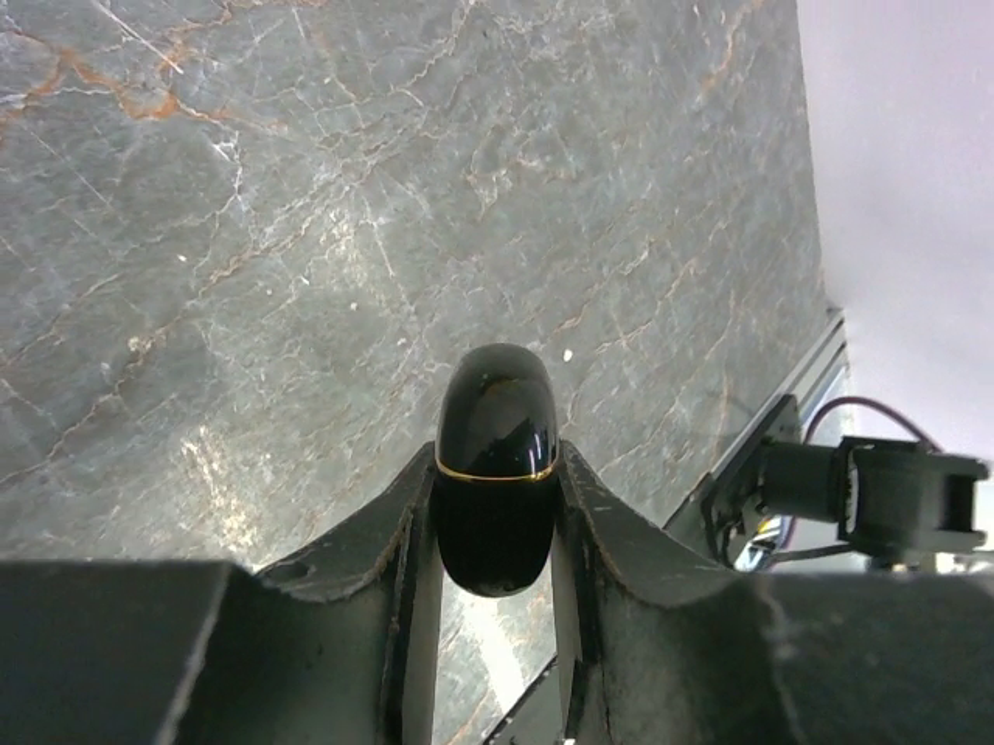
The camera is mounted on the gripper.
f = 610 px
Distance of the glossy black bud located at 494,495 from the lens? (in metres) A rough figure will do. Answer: 0.10 metres
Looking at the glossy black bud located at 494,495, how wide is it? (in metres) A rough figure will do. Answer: 0.02 metres
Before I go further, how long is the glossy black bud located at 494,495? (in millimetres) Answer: 48 millimetres
